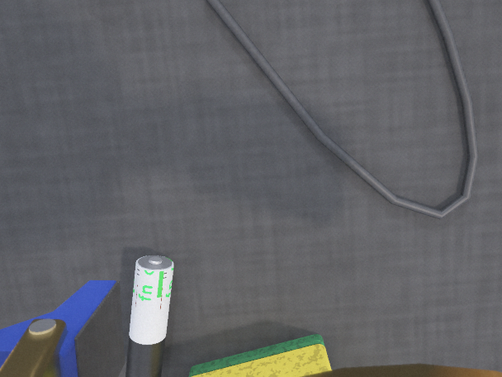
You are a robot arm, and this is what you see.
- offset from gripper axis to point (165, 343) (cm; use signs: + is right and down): [-5.4, 4.7]
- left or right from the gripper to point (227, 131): left
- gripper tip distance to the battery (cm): 7.9
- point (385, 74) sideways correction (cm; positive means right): 3.2
